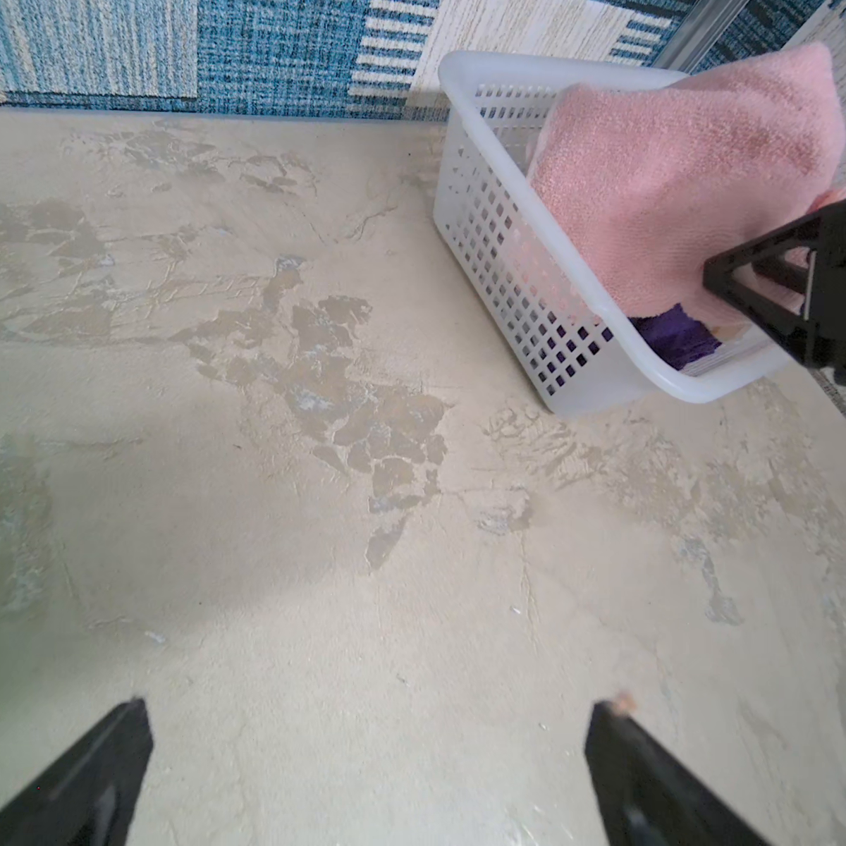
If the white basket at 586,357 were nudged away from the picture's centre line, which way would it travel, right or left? right
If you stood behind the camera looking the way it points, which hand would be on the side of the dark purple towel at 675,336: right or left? right
